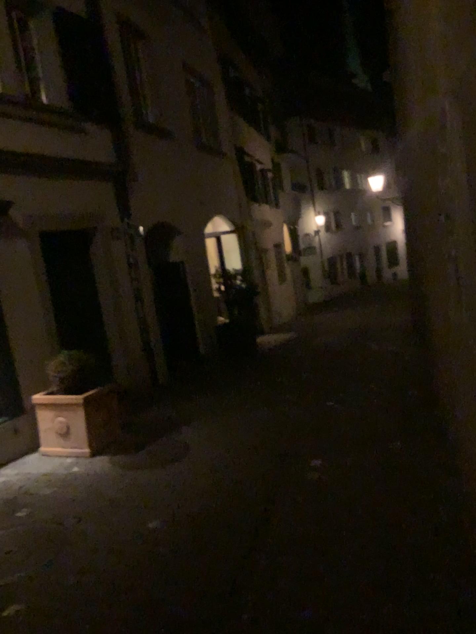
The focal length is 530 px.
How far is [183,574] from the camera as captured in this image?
278 centimetres

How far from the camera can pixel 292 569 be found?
2707 millimetres

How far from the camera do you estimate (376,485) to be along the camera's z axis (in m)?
3.49

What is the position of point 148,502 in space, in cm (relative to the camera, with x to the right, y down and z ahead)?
(-61, 134, 371)

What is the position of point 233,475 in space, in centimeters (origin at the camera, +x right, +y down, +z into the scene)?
(-3, 125, 403)

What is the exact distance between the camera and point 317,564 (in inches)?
107

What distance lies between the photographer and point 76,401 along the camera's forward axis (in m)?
4.76

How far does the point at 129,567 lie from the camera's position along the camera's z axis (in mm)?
2908

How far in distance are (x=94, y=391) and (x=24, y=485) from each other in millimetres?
986

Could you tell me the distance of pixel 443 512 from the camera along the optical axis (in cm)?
297

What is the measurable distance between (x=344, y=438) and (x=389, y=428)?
39cm

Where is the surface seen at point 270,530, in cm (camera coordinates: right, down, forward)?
(20, 129, 314)

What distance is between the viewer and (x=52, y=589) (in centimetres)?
280

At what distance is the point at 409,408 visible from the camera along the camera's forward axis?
4953mm
